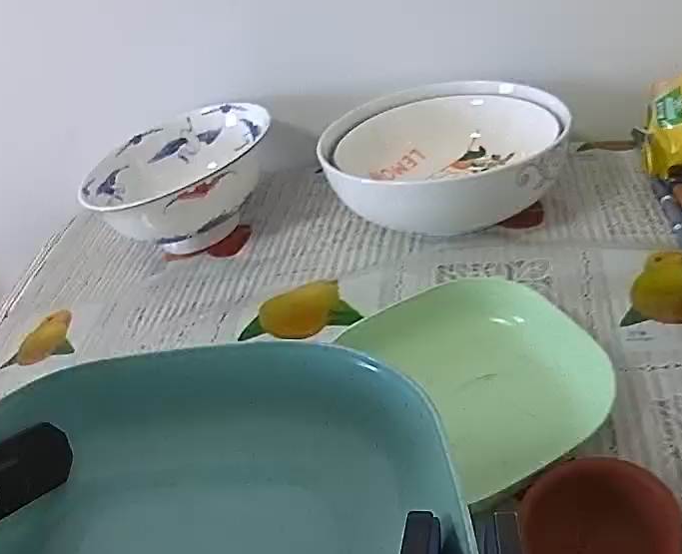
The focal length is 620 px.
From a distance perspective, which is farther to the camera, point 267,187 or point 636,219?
point 267,187

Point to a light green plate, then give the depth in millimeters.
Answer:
(500, 364), 342 millimeters

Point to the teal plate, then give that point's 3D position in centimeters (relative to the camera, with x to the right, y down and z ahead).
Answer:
[211, 524], at (-3.6, 6.2, 14.9)

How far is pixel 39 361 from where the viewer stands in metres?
0.467

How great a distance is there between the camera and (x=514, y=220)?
458 mm

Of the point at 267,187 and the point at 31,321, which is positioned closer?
the point at 31,321

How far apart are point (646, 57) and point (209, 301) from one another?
0.442 metres

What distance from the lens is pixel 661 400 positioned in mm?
292

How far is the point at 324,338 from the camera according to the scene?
39.6 centimetres

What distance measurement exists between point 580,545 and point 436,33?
1.489 feet

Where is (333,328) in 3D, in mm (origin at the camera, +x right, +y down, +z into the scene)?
(-5, 34, 401)

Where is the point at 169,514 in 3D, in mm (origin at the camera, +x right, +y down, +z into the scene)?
(-49, 62, 154)

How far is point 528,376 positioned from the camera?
0.329m

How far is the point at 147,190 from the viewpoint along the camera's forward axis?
1.902 ft

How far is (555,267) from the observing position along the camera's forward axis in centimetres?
39.2

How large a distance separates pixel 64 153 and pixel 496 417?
571 mm

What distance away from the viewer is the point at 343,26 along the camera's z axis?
54.1cm

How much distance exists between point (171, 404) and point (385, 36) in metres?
0.458
